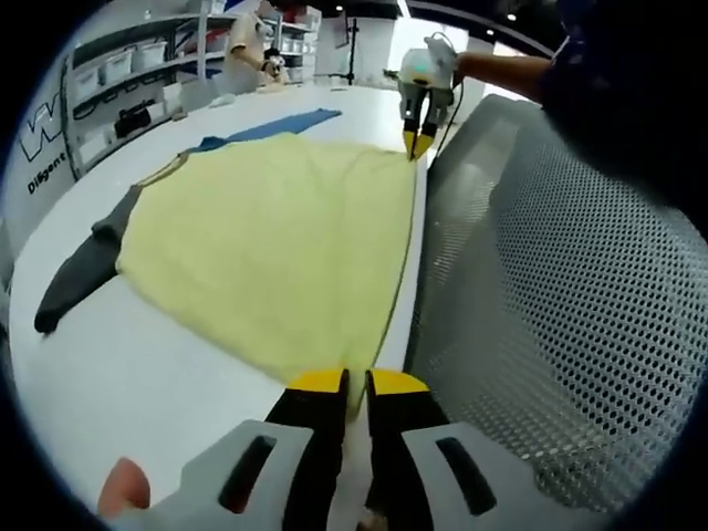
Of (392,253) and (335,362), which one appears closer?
(335,362)

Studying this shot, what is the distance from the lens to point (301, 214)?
8.15 inches

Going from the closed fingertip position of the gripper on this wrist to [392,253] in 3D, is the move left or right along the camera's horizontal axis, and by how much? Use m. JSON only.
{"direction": "right", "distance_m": 0.030}

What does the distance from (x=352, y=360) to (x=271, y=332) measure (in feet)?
0.166

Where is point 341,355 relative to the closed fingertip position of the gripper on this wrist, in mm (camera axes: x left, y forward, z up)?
(7, 3, -1)

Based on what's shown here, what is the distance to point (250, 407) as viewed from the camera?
9.7cm

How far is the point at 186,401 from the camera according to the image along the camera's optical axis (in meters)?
0.089

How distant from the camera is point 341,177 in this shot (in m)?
0.264

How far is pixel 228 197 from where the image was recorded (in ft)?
0.717

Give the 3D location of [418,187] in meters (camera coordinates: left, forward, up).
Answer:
(-0.075, 0.278, 0.097)

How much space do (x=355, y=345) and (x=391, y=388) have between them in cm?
4.8

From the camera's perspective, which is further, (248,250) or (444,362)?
(248,250)

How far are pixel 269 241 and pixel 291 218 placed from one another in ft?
0.112

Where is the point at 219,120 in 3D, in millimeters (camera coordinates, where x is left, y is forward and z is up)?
(428, 527, 446)

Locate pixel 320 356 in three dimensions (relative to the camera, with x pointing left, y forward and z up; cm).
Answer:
(2.2, 12.6, -5.2)

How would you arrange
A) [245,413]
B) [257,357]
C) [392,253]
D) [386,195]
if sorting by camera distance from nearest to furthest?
[245,413]
[257,357]
[392,253]
[386,195]

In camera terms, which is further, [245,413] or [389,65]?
[389,65]

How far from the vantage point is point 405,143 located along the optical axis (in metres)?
0.347

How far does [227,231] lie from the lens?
0.598 ft

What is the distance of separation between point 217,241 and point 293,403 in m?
0.153

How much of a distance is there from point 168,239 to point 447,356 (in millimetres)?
250

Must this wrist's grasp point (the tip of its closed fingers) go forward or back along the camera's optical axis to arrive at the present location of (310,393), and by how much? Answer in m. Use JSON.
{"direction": "back", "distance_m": 0.039}

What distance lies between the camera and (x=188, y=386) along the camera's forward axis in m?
0.095

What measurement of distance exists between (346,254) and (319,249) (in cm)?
2.2

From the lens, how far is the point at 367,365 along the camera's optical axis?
0.410 ft

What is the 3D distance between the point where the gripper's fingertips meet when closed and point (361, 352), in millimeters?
7

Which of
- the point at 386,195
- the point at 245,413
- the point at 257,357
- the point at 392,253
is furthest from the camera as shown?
the point at 386,195
